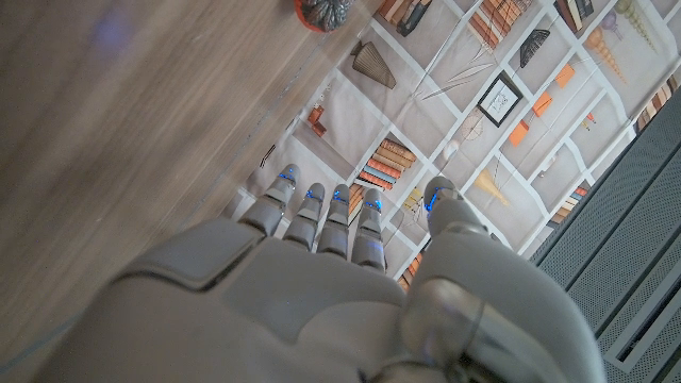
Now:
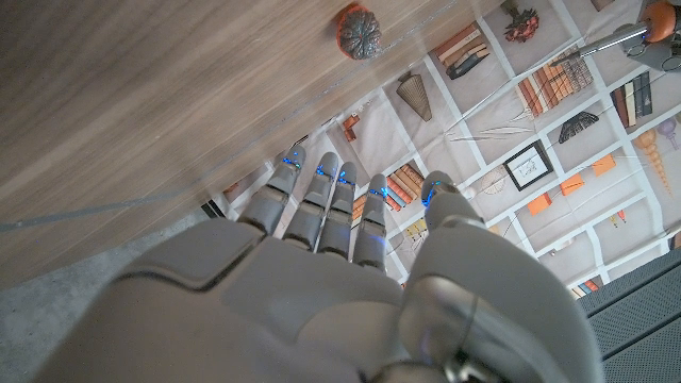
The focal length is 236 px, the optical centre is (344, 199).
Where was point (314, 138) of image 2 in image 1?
[282, 145]
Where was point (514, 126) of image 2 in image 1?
[476, 64]
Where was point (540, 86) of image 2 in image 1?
[489, 17]
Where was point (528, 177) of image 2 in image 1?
[502, 110]
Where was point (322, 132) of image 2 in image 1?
[289, 136]
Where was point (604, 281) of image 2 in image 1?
[591, 183]
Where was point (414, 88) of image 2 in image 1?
[370, 58]
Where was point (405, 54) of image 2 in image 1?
[352, 25]
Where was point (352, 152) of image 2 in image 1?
[326, 146]
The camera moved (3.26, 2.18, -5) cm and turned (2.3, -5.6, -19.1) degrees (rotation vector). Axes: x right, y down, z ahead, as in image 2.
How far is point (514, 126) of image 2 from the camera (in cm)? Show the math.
Same point in image 1: (476, 64)
Lens distortion: small, but non-square pixels can throw off triangulation
Depth by eye ≈ 66.9 cm
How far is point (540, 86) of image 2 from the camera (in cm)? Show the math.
Same point in image 1: (489, 17)
Lens distortion: small, but non-square pixels can throw off triangulation
Depth by eye ≈ 65.3 cm
